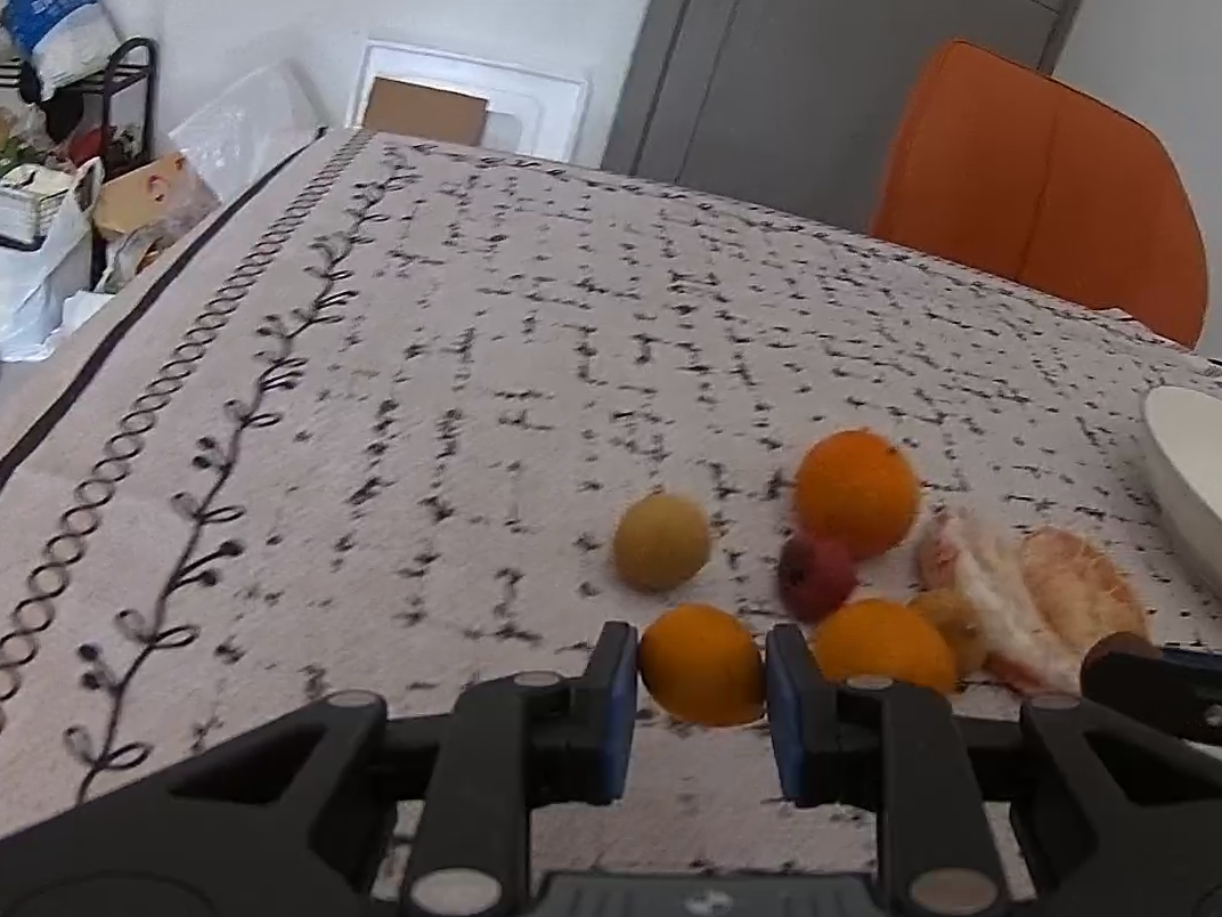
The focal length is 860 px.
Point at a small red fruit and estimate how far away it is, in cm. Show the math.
Position in the image: (819, 579)
Opposite edges: (779, 584), (853, 566)
Size in the image = √((853 − 779)² + (584 − 566)²) = 76 px
Actual size ≈ 2.1 cm
Distance = focal length × actual size / size in the image = 860 × 2.1 / 76 = 23.8 cm
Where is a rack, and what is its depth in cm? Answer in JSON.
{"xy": [129, 70], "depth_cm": 127.3}
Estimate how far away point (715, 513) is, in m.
0.26
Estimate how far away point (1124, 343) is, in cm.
57.2
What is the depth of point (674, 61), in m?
1.56
